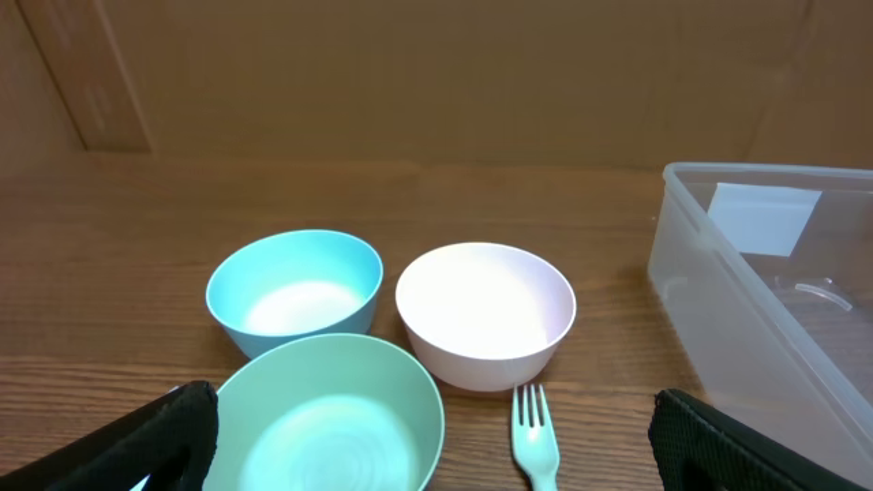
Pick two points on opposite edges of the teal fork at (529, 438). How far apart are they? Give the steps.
True span ≈ 2.5 cm
Endpoints: (512, 440), (555, 436)
Apparent span = √((555 - 512)² + (440 - 436)²) = 43 px
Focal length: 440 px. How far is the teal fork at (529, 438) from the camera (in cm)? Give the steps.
Depth = focal length · true span / apparent span = 440 · 2.5 / 43 = 25.6 cm
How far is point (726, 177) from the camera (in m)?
0.348
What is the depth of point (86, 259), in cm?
40.3
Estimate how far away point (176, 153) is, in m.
0.614
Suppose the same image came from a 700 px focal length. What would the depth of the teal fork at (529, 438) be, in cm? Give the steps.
Depth = focal length · true span / apparent span = 700 · 2.5 / 43 = 40.7 cm
